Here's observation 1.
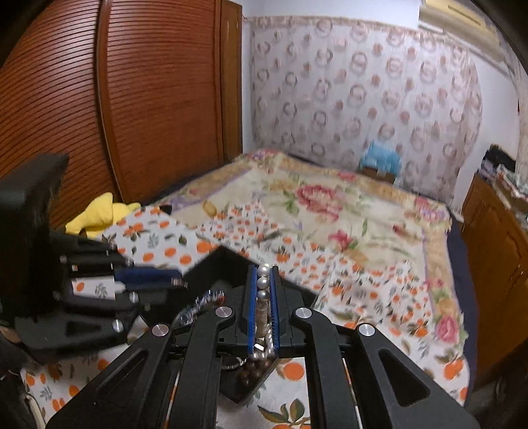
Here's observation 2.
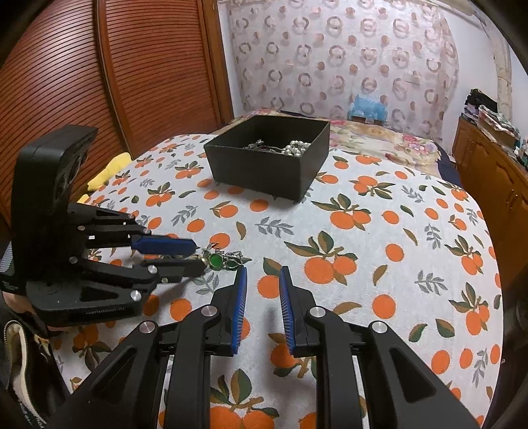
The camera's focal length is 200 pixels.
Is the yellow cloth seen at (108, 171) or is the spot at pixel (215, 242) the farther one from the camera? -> yellow cloth seen at (108, 171)
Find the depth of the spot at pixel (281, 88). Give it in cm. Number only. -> 179.9
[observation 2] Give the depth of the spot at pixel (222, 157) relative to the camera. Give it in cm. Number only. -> 23.3
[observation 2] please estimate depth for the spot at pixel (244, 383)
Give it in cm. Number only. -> 10.5
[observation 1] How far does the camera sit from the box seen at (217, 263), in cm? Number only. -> 24.0
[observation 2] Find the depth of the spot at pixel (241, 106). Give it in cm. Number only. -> 213.7
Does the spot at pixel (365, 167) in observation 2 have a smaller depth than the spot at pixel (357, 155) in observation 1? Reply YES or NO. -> YES
